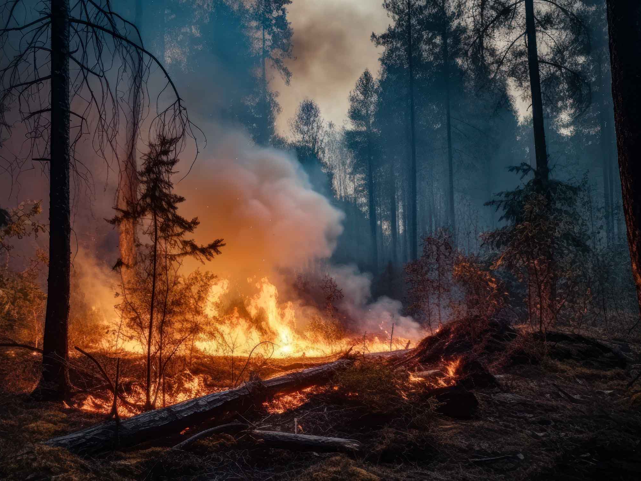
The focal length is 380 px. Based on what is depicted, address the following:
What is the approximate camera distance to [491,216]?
154 ft

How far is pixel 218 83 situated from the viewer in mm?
24975

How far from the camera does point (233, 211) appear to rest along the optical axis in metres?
19.8

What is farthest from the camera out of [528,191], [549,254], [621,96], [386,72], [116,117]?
[386,72]

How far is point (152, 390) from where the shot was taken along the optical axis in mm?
6834

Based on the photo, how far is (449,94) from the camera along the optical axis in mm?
30314

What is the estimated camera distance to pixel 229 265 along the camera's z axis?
19.6 m

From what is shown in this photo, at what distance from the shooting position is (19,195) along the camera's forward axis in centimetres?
1548

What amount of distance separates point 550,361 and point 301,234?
17.4 meters

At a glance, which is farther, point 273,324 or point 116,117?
point 273,324

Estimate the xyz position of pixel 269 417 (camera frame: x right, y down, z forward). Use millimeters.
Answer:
(-744, 2511, 5407)

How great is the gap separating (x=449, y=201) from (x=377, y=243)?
1441cm

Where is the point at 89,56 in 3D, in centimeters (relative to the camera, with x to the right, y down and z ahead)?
(-317, -253, 487)

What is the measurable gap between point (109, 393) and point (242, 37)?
85.7ft

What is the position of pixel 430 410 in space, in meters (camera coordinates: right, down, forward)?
(1.40, 2.23, 5.31)

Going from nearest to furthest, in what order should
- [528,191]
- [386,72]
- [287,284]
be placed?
1. [528,191]
2. [287,284]
3. [386,72]

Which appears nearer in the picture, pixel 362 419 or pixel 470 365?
pixel 362 419

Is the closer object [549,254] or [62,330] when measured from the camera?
[62,330]

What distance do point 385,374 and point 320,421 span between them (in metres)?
1.15

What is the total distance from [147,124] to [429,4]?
63.2 feet

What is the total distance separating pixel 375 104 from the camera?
32969mm

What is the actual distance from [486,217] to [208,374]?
49.1 meters

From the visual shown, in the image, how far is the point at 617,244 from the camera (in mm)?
20835
